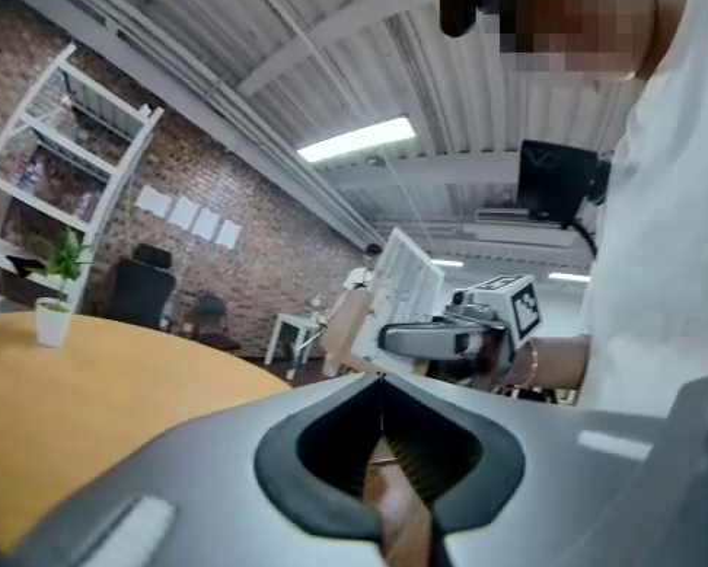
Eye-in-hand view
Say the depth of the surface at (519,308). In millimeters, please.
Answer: 189 millimeters, roughly.
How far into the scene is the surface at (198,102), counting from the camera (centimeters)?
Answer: It's 168.7 centimeters away.
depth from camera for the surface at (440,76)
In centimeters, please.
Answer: I'd say 128.5 centimeters.
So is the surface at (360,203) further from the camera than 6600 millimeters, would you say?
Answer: No
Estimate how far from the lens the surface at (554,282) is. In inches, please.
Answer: 131.6 inches, roughly.
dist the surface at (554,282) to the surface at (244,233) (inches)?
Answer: Close to 213.3 inches.
